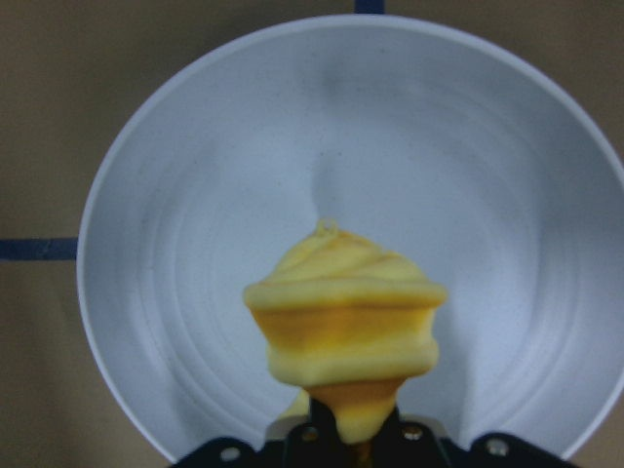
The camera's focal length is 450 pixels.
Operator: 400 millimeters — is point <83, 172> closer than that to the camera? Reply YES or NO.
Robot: YES.
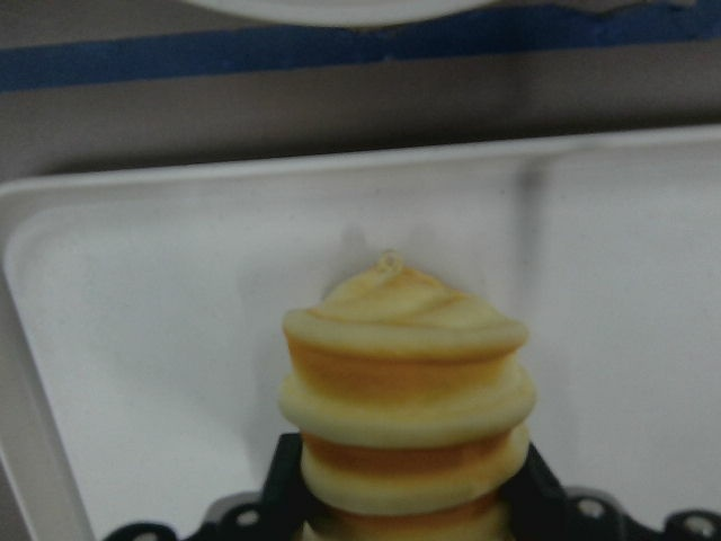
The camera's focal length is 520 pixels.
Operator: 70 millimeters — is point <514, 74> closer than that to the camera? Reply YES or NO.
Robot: NO.
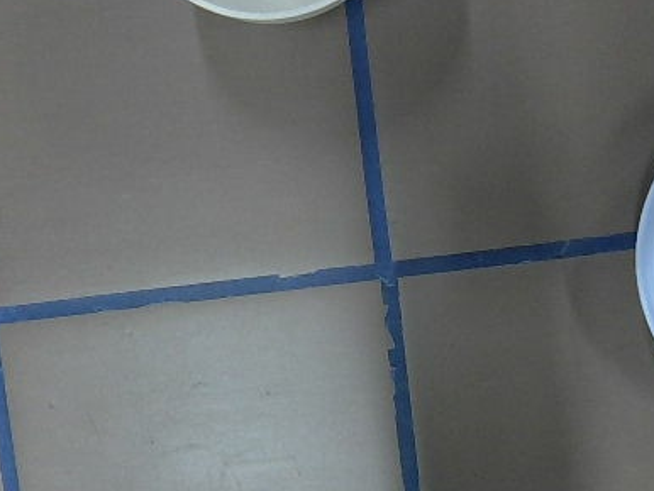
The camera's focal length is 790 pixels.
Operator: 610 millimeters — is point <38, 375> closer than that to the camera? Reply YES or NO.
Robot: YES.
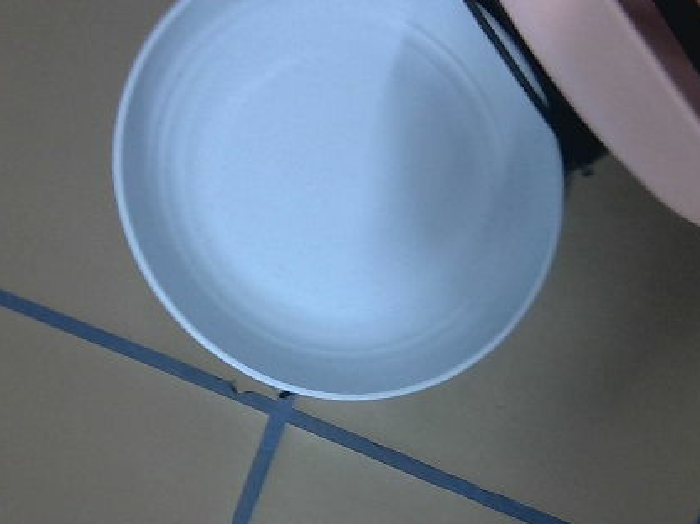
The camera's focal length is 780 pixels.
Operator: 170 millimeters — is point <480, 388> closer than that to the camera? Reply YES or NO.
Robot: NO.
